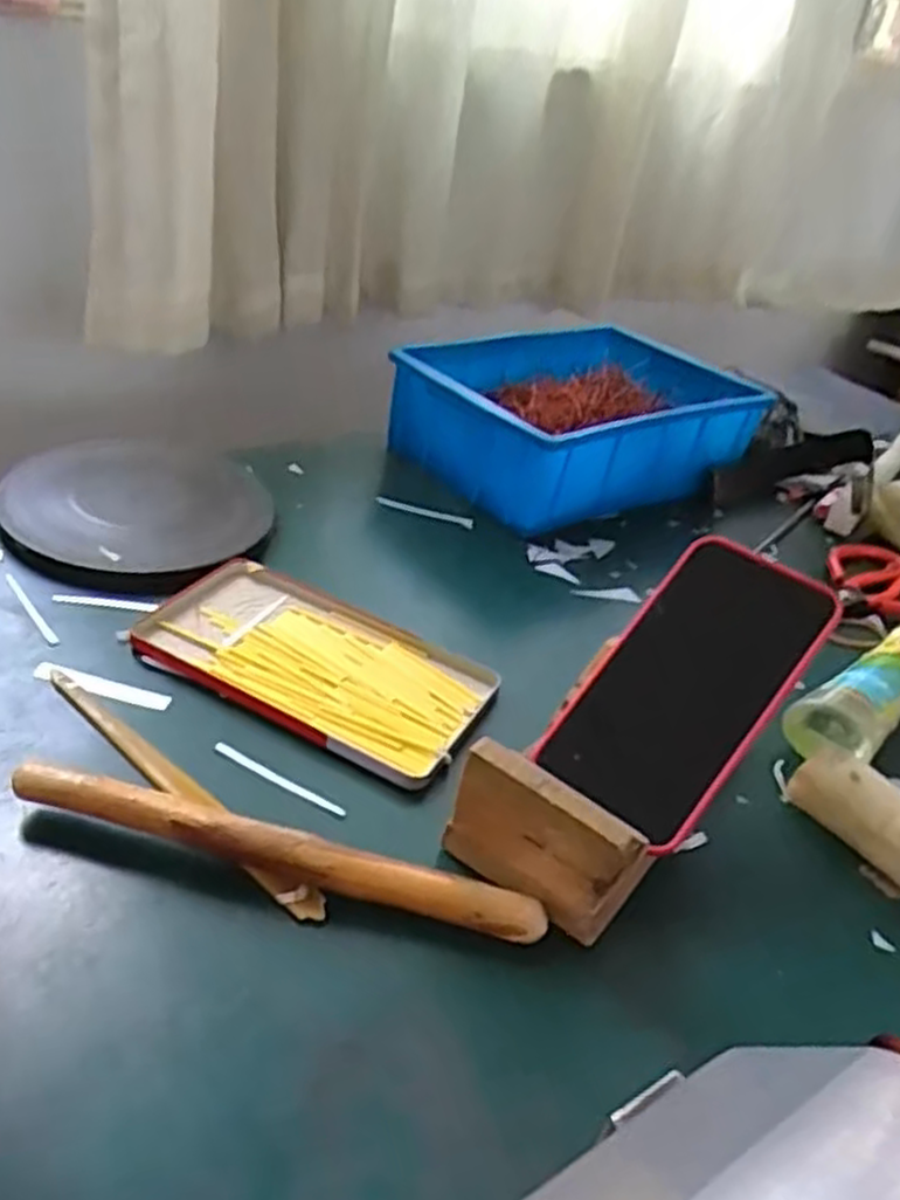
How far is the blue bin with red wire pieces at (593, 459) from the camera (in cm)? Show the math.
Endpoints: (387, 440), (775, 401)
Real span ≈ 34.3 cm
Span in pixels = √((775 - 387)² + (440 - 401)²) = 390 px
Focal length ≈ 900 px
Depth = focal length · real span / span in pixels = 900 · 34.3 / 390 = 79.2 cm
